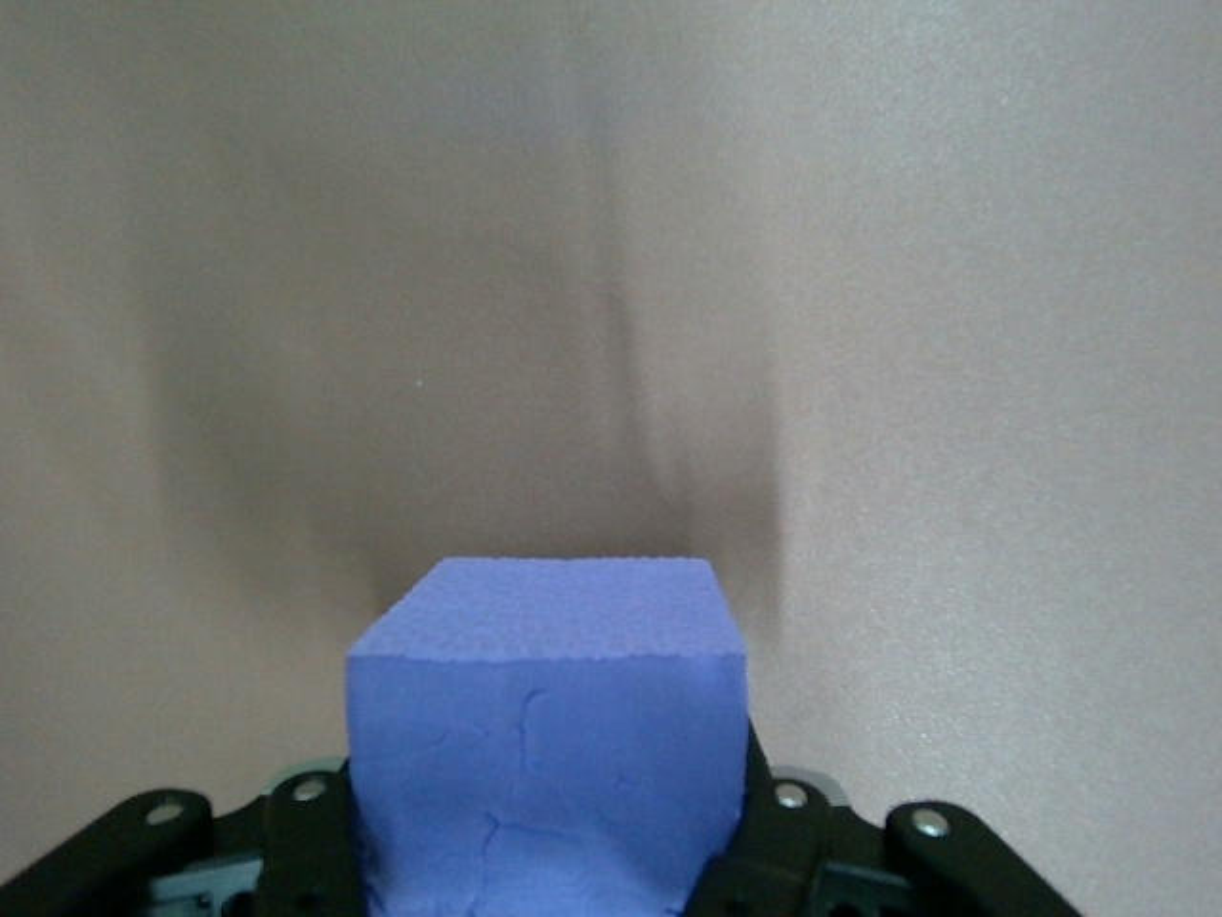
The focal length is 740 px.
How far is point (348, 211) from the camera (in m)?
0.17
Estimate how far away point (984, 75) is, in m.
0.15
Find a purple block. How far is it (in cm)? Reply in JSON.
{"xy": [548, 707], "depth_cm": 10.8}
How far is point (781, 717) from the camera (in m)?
0.17
